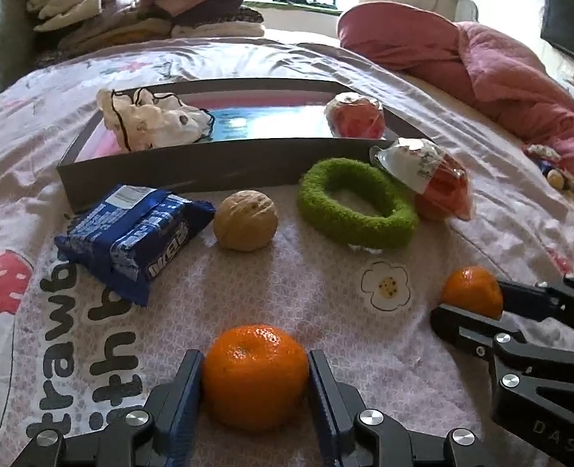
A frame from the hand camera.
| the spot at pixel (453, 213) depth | 18 cm. |
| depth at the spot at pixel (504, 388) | 8 cm. |
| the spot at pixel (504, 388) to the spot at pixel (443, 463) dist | 4 cm. |
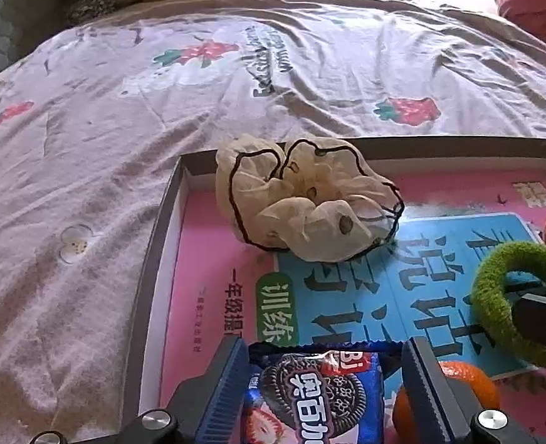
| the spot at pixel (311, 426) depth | 12 cm. |
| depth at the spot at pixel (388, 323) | 18 cm. |
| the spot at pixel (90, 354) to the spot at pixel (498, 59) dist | 57 cm. |
